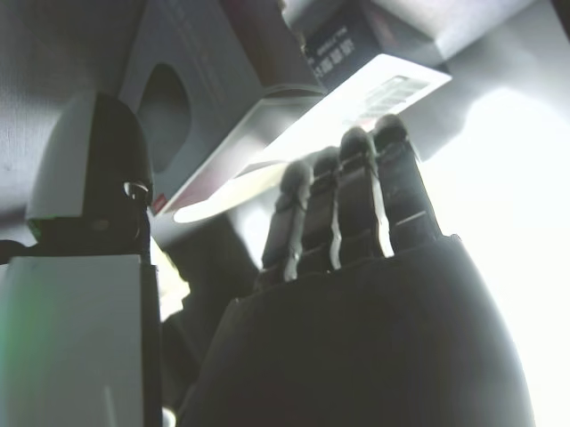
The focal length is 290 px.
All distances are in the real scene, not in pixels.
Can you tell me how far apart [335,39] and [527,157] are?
1.362ft

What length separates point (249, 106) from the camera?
9.6 centimetres

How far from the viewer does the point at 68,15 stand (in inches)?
4.28

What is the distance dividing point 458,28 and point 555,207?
1.067 ft

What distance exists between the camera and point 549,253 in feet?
1.540

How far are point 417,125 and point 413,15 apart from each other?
0.288m

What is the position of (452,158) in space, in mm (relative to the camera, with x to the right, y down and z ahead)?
(246, -114, 487)

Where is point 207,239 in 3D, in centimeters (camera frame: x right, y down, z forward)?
(-26.1, 3.4, 78.3)

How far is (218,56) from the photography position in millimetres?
99

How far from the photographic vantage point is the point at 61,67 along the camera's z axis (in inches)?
5.13

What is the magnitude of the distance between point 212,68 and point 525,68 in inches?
17.62

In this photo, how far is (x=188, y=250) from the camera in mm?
780

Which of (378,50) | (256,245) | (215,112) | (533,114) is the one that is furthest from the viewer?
(256,245)

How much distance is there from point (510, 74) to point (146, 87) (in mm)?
457

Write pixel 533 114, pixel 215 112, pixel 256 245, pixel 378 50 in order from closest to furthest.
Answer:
pixel 215 112, pixel 378 50, pixel 533 114, pixel 256 245

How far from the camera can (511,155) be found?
44.8cm

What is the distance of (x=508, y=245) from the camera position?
491 mm

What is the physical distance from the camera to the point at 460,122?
1.519ft

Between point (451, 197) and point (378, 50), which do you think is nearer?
point (378, 50)

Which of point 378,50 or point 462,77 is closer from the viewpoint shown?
point 378,50

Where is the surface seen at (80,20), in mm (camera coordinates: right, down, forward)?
(-88, -82, 112)

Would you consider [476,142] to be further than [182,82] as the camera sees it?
Yes

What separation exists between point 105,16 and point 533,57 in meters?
0.464
